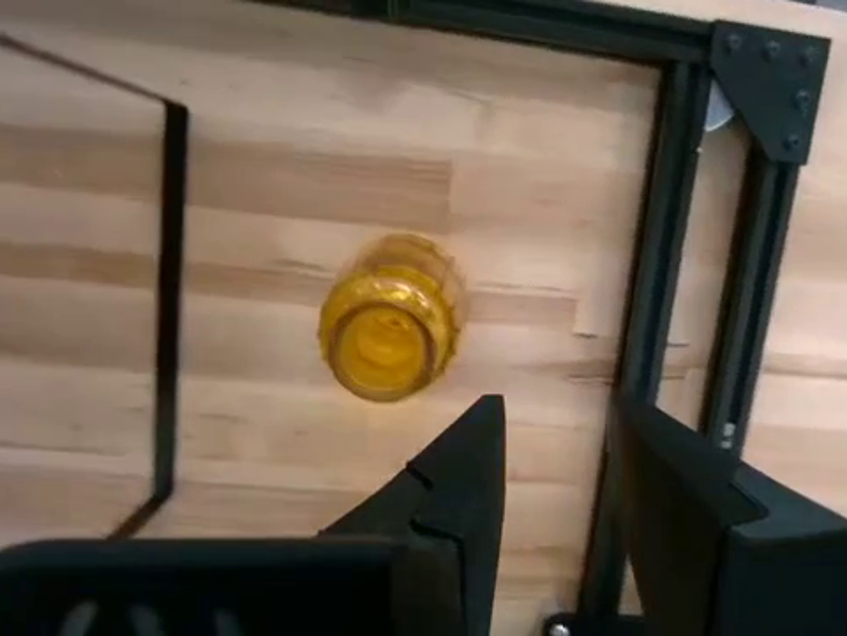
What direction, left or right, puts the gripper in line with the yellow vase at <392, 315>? left
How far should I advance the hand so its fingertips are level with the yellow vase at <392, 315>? 106 millimeters
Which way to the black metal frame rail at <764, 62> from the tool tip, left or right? right
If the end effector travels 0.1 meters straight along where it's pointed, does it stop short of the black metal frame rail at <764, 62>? yep
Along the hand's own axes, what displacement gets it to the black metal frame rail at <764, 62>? right by 116 millimeters, up by 75 millimeters, forward by 205 millimeters
